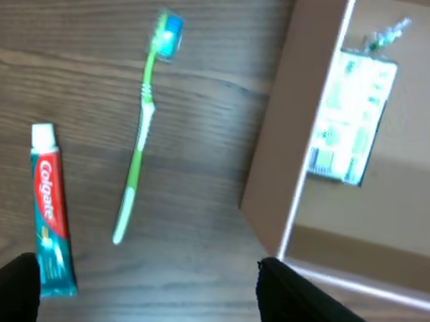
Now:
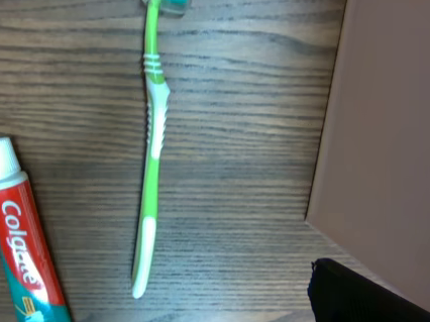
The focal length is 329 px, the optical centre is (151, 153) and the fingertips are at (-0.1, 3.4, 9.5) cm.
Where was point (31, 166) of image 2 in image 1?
[63, 144]
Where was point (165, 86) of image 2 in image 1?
[152, 105]
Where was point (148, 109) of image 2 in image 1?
[139, 118]
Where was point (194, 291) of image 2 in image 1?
[156, 249]
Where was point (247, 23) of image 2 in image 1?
[212, 73]
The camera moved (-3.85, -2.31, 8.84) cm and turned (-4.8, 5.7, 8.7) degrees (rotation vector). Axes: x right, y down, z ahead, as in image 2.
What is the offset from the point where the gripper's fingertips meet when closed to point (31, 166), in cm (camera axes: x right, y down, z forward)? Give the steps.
Same point in image 1: (63, 144)
Lens distortion: small
With the camera's turn undone = (63, 144) rotated by (4.8, -5.7, -8.7) degrees = (24, 132)
Parallax in y = 132 - 166 = -34 px
Pixels from centre = 132 - 153 = -21 px
Depth = (focal length · move down - pixels from centre · move ahead) / parallax = (329 · (-2.31) - (-21) · 8.84) / (-34) = (-759.99 - (-185.64)) / (-34) = -574.35 / (-34) = 16.9 cm
Right of the camera = (x - centre x) · depth / focal length = (31 - 151) · 16.9 / 329 = -6.2 cm
Down from the camera = (y - centre y) · depth / focal length = (166 - 153) · 16.9 / 329 = 0.7 cm
From the fingertips = (right, down, depth) - fingertips = (-6.2, 0.7, 16.9) - (-0.1, 3.4, 9.5) = (-6.1, -2.7, 7.4) cm
Between the fingers? no
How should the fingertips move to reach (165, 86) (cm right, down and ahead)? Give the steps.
Same point in image 1: (152, 105)
Lens distortion: small
With the camera's turn undone = (152, 105) rotated by (4.8, -5.7, -8.7) degrees = (109, 79)
Parallax in x = 109 - 165 = -56 px
Pixels from centre = 109 - 151 = -42 px
Depth = (focal length · move right - pixels from centre · move ahead) / parallax = (329 · (-3.85) - (-42) · 8.84) / (-56) = (-1266.65 - (-371.28)) / (-56) = -895.37 / (-56) = 16.0 cm
Right of the camera = (x - centre x) · depth / focal length = (165 - 151) · 16.0 / 329 = 0.7 cm
Down from the camera = (y - centre y) · depth / focal length = (86 - 153) · 16.0 / 329 = -3.3 cm
From the fingertips = (right, down, depth) - fingertips = (0.7, -3.3, 16.0) - (-0.1, 3.4, 9.5) = (0.8, -6.7, 6.5) cm
Between the fingers? no
